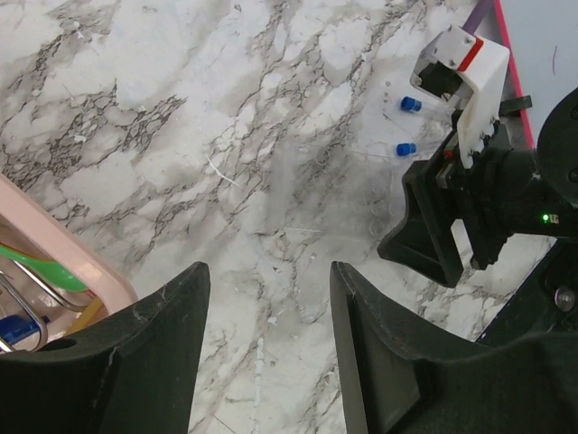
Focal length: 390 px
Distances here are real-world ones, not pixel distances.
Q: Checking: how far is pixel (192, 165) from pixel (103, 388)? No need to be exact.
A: 29 centimeters
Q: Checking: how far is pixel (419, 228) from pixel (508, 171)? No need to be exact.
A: 7 centimeters
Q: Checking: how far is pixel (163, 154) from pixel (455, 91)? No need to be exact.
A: 23 centimeters
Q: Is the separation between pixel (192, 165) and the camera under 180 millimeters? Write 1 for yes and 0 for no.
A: 0
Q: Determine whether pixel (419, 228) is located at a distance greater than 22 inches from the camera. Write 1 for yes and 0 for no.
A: 0
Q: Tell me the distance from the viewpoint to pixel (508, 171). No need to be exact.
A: 25 centimeters
